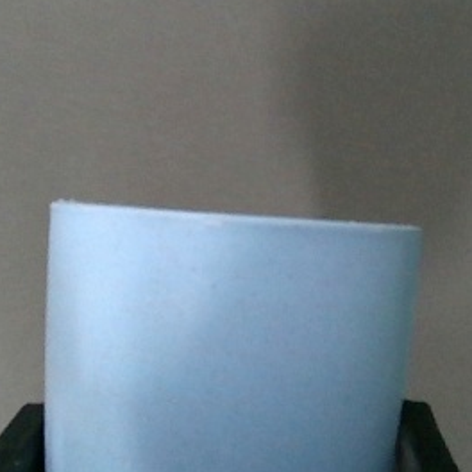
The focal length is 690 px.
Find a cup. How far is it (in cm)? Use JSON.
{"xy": [226, 351], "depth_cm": 11.7}
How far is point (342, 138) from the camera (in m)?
0.31
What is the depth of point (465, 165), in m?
0.31
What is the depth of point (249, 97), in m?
0.31
